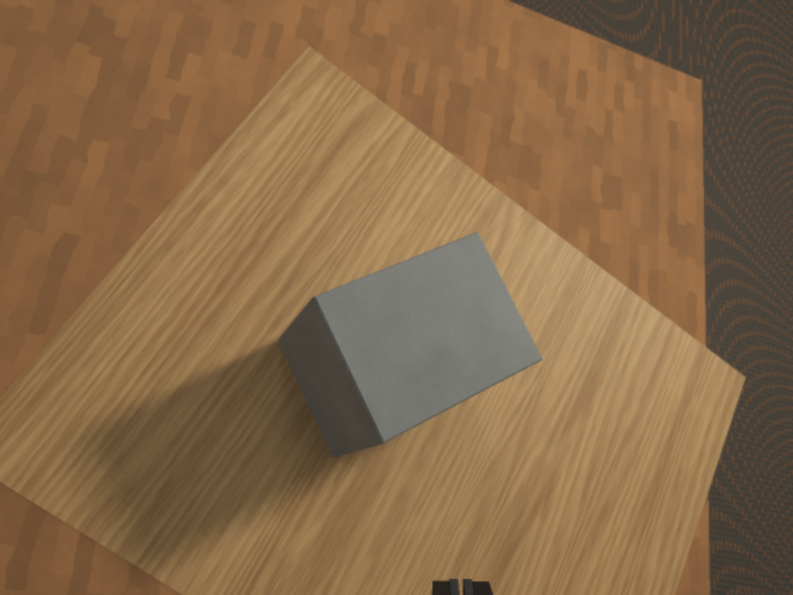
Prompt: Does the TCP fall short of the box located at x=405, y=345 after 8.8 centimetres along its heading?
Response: yep

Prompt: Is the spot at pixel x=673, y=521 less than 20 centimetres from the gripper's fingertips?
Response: nope

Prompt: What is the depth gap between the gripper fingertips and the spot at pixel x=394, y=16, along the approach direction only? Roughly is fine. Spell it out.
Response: thirty-seven centimetres

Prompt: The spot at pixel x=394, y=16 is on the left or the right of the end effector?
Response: left

